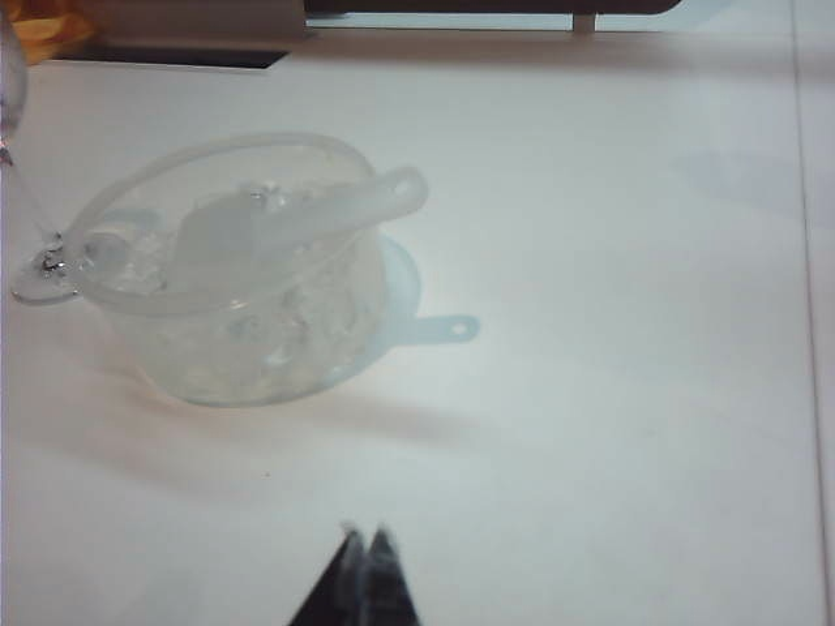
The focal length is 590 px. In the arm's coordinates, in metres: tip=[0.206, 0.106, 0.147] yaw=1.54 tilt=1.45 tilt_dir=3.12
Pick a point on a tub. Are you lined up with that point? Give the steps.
Tub: at (236, 354)
Where the gripper would land, going straight down: below the picture
Error right in the picture ≈ -0.093 m
Error up in the picture ≈ 0.150 m
Picture right, in the arm's axes = (cos(yaw), sin(yaw)) = (cos(1.54), sin(1.54)) = (0.031, 1.000)
Picture up, in the arm's axes = (-sin(yaw), cos(yaw)) = (-1.000, 0.031)
Move = error right * picture right + error up * picture up = -0.093 * (0.031, 1.000) + 0.150 * (-1.000, 0.031) = (-0.153, -0.088) m
Target = tip + move = (0.206, 0.106) + (-0.153, -0.088) = (0.053, 0.018) m
Length of the move = sqrt((-0.153)^2 + (-0.088)^2) = 0.177 m
Lined up (within 0.02 m)? 0.177 >= 0.02, so no
